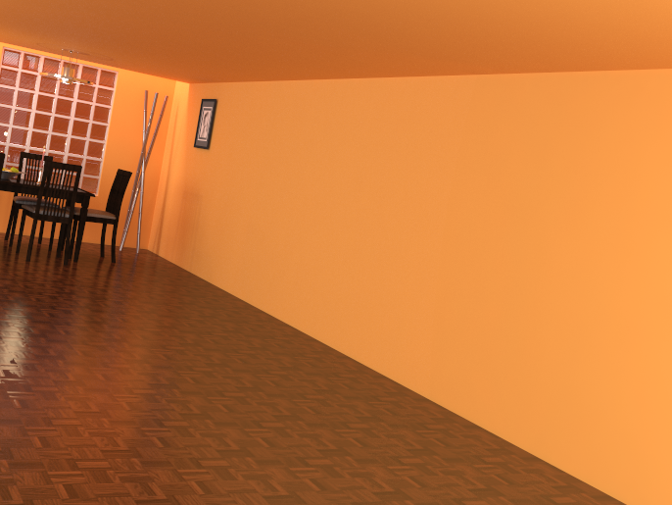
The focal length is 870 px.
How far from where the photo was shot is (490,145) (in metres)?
4.36

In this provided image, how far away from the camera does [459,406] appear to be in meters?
4.35

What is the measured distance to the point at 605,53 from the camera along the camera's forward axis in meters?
3.35

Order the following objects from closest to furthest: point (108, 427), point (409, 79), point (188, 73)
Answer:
point (108, 427), point (409, 79), point (188, 73)

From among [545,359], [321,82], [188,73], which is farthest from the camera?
[188,73]

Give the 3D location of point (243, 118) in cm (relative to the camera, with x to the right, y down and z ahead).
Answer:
(-77, -111, 716)

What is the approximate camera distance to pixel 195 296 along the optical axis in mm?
6529

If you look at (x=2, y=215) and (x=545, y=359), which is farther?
(x=2, y=215)

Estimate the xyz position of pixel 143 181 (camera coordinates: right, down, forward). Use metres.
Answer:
(-1.88, -0.69, 8.49)

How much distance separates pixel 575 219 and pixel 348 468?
148 cm

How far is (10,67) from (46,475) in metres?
6.22

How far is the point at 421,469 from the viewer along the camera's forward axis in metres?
3.41

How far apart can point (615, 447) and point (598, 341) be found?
426mm

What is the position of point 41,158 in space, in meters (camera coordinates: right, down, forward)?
(-2.65, -0.85, 7.82)

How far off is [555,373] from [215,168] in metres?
4.47

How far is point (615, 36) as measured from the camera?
9.93 feet

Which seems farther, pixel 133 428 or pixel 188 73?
pixel 188 73

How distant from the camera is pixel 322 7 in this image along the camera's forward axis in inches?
135

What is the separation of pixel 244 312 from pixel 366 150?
1589 mm

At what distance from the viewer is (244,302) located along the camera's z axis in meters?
6.66

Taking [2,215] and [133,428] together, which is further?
[2,215]

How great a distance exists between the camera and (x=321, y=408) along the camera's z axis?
4031mm

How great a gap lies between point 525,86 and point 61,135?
18.1 feet
